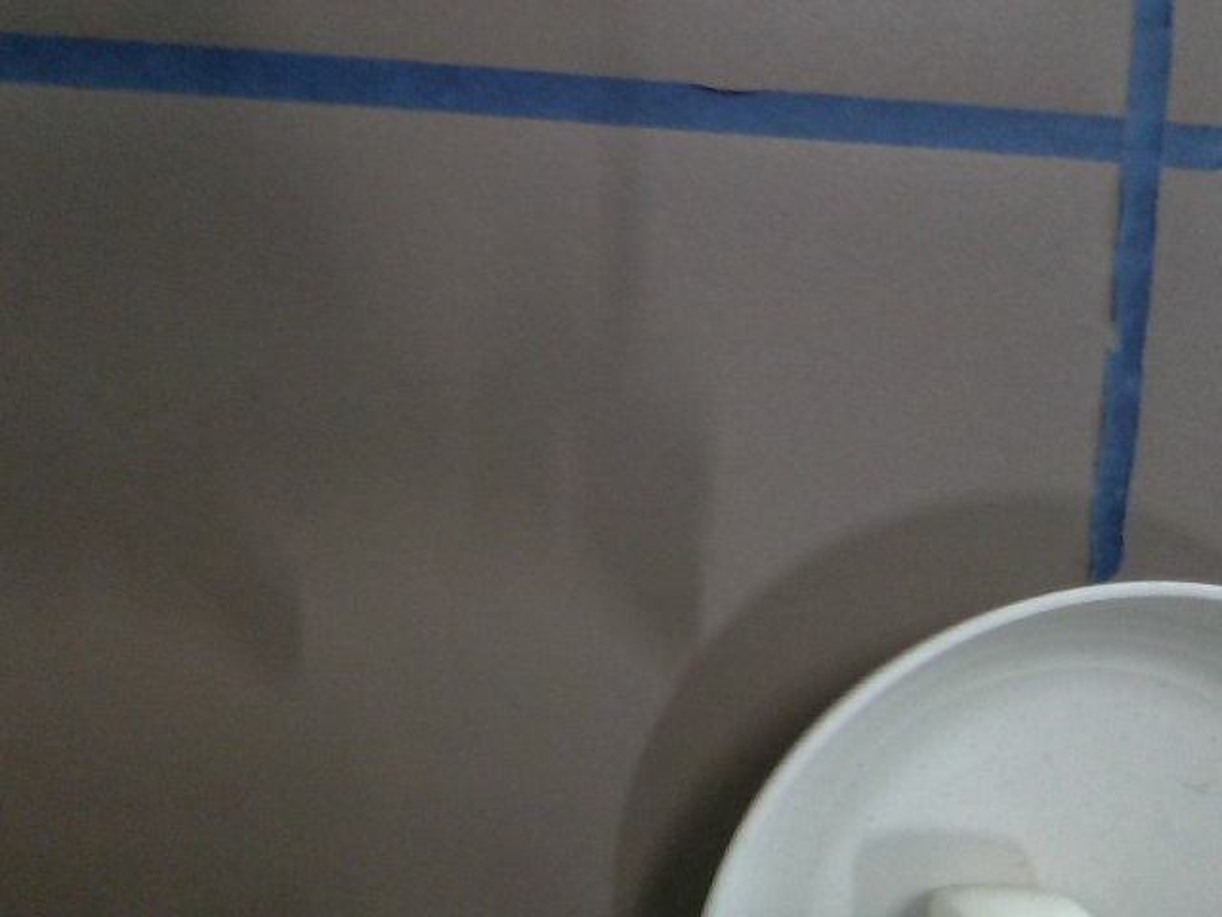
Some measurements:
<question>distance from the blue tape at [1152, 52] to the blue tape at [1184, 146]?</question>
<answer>0.9 inches</answer>
